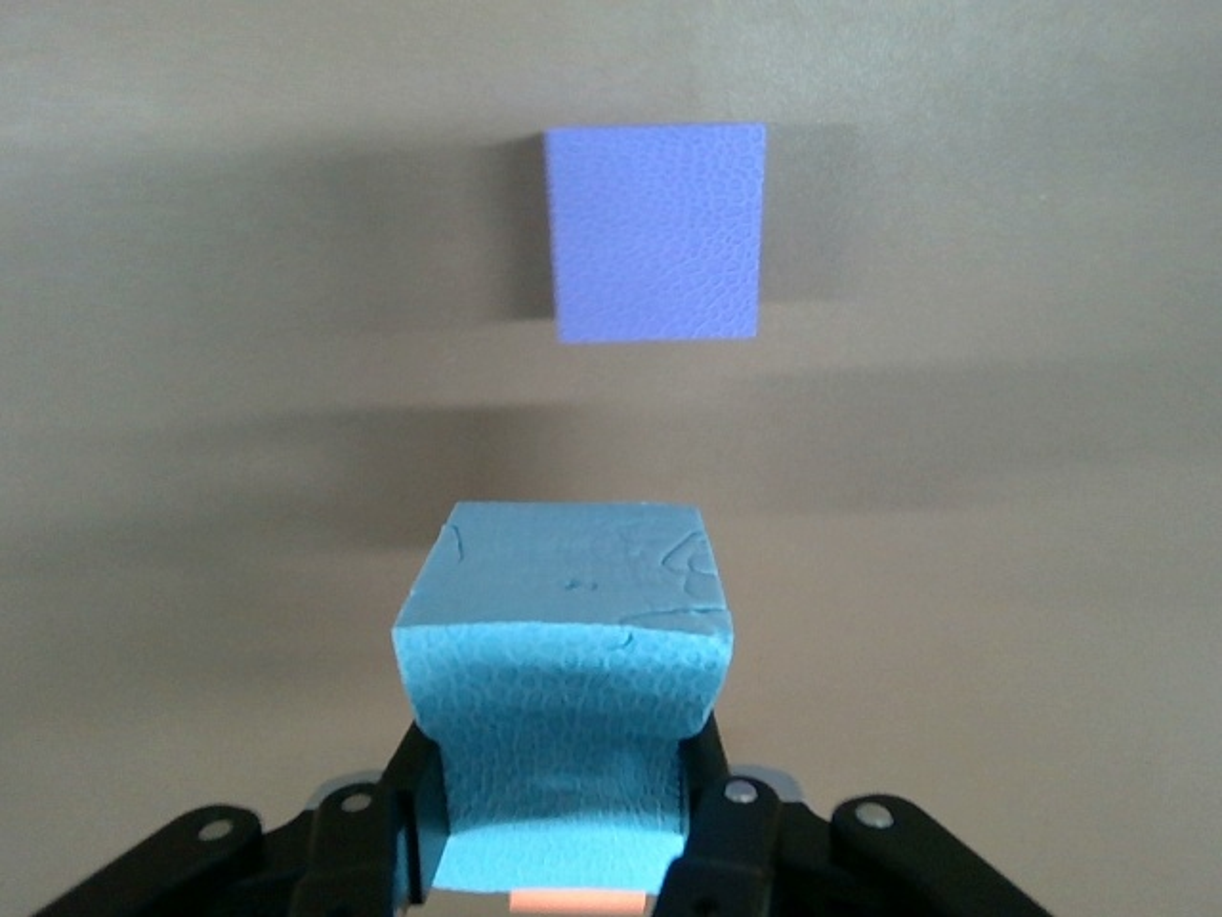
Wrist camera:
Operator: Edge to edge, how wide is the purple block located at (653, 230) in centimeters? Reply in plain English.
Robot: Just about 6.0 cm.
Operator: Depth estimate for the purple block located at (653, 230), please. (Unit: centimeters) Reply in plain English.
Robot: It's 20.9 cm away.
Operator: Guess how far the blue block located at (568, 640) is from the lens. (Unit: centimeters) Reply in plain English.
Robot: Close to 12.4 cm.
